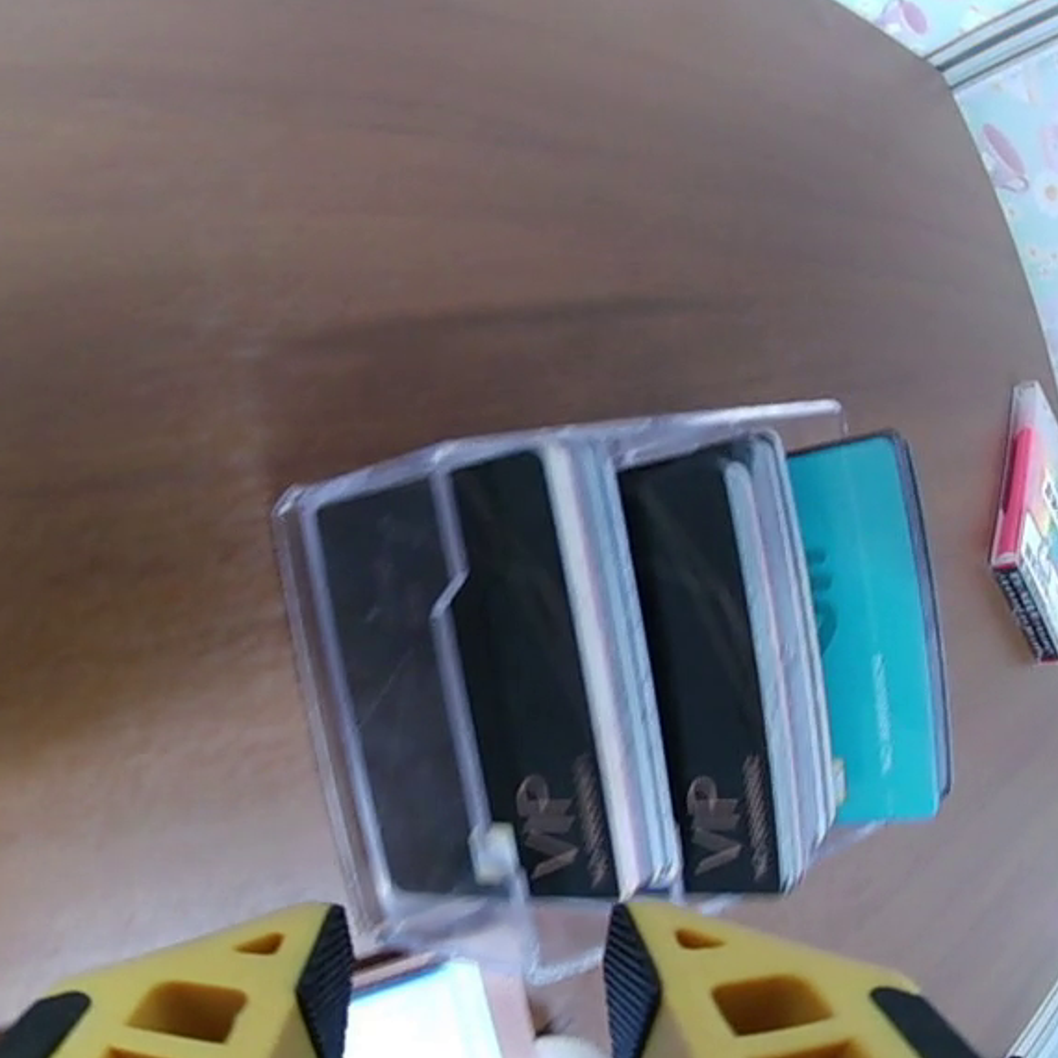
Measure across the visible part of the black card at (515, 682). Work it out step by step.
Physical span ≈ 2.2 cm
Edge pixels: (468, 691), (583, 671)
Span in the image = √((583 − 468)² + (691 − 671)²) = 117 px
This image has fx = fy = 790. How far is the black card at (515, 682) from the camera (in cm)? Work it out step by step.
Depth = focal length × physical span / span in the image = 790 × 2.2 / 117 = 14.9 cm
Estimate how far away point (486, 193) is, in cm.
20.4
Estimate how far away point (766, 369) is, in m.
0.25
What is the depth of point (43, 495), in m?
0.14
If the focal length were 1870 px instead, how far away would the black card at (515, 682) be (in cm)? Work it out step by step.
Depth = focal length × physical span / span in the image = 1870 × 2.2 / 117 = 35.2 cm
